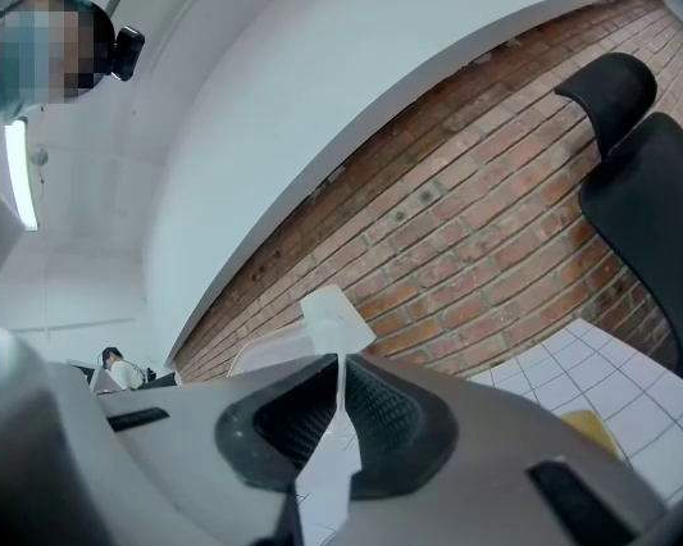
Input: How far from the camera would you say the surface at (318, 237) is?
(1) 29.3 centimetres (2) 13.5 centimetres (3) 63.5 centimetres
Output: 3
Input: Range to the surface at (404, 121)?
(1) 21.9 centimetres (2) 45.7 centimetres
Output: 2
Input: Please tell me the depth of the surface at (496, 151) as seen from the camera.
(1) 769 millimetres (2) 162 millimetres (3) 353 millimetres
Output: 3
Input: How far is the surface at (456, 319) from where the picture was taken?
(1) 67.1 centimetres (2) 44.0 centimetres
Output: 2
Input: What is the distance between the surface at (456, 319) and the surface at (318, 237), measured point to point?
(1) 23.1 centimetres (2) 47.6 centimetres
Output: 2
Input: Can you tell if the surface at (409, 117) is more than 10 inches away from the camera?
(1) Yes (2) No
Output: 1
